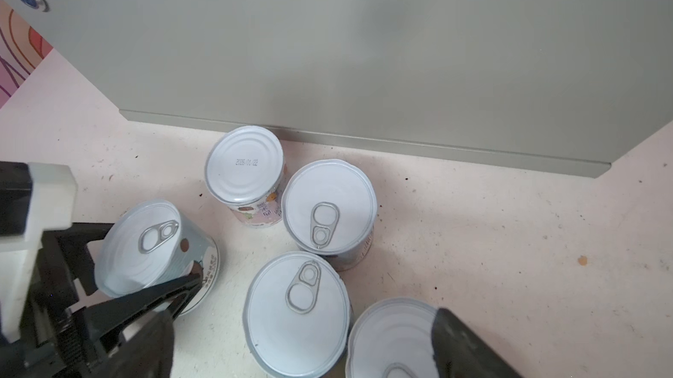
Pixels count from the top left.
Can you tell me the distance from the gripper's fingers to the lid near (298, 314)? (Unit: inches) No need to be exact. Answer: Roughly 4 in.
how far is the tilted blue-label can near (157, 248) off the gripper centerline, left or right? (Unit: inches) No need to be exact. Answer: Estimate: 4 in left.
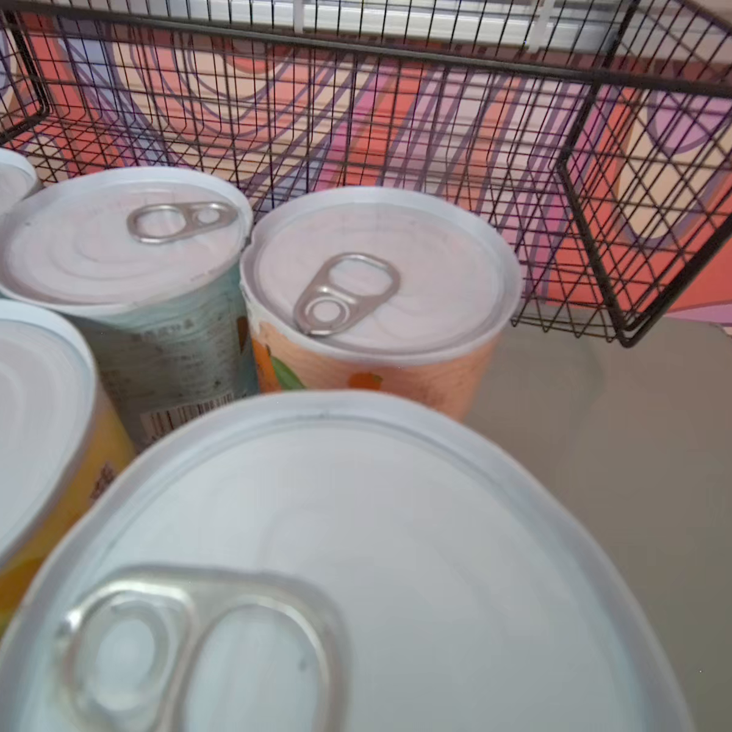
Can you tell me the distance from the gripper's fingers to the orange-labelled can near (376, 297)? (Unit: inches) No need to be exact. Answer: Roughly 3 in.
